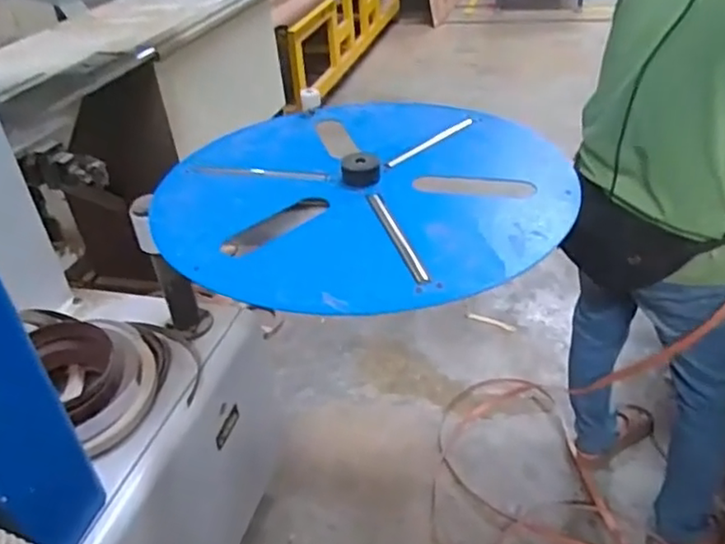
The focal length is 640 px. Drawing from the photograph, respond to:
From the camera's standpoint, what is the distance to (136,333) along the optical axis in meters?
1.243

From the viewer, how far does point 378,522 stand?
5.459ft

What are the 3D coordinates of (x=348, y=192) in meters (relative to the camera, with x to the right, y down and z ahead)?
(-0.025, -0.138, 1.111)

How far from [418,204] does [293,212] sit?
21.1cm

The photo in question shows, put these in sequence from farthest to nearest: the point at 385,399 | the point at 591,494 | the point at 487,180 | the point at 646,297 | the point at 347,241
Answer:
the point at 385,399, the point at 591,494, the point at 646,297, the point at 487,180, the point at 347,241

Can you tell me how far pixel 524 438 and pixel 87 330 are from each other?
1221 millimetres

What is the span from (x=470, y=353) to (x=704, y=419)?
901 mm

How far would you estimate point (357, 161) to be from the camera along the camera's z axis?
1.132 m

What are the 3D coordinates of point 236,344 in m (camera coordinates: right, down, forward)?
(-0.261, 0.150, 1.332)

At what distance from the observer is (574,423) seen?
1826mm

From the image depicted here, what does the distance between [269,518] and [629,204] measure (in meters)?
1.201

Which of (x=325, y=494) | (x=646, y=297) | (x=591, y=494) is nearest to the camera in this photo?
(x=646, y=297)

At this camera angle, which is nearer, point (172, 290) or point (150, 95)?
point (172, 290)

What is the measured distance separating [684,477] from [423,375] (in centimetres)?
85.7

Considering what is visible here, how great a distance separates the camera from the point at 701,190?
103.6 centimetres

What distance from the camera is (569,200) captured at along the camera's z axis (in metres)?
1.042

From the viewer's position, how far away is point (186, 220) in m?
1.049

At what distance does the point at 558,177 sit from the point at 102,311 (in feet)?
3.295

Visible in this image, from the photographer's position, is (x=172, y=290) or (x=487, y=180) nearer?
(x=487, y=180)

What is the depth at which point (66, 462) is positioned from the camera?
0.939 metres

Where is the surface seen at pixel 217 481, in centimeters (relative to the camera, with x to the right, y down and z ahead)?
(-29.3, 42.3, 129.2)

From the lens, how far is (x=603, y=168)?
1.138 m

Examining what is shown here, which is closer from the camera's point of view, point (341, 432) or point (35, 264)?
point (35, 264)
